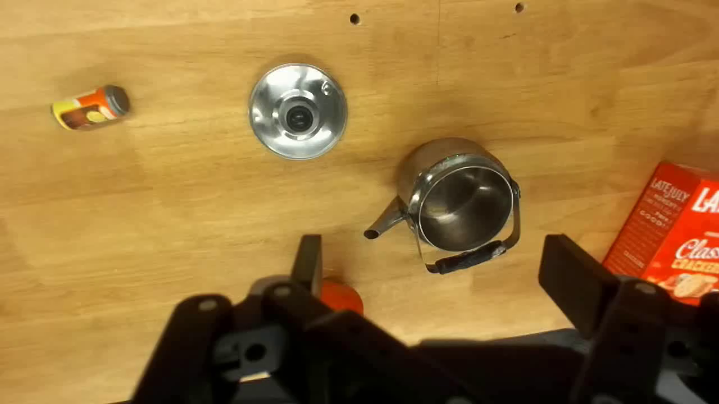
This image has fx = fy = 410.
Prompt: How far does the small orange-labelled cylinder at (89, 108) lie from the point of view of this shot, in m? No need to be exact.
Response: Its depth is about 0.36m.

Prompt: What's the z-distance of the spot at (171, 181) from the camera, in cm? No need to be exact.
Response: The depth is 43cm.

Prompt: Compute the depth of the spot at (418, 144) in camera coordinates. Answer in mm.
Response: Approximately 447mm.

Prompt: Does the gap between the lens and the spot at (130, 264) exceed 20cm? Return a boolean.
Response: true

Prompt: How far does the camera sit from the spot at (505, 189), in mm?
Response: 419mm from the camera.

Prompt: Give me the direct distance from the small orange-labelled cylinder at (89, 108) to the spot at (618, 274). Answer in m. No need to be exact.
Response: Somewhere around 0.63m.

